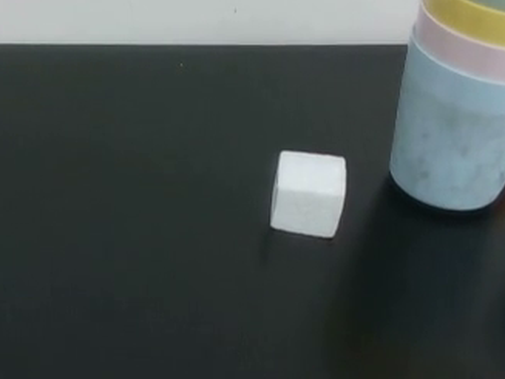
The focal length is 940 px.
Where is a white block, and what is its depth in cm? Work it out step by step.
Location: (311, 180)
Opposite edges: (303, 233), (315, 153)
Span in pixels = √((315 − 303)² + (233 − 153)²) = 81 px
Real span ≈ 4.3 cm
Distance from the camera = focal length × real span ÷ span in pixels = 940 × 4.3 ÷ 81 = 49.9 cm
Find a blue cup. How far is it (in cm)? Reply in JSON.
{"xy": [465, 129], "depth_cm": 47.3}
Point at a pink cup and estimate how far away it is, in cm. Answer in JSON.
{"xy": [487, 61], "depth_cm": 44.3}
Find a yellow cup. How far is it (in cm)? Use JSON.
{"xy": [490, 25], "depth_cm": 43.2}
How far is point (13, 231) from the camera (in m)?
0.480
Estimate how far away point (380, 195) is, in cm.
52.4
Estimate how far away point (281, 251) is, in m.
0.481
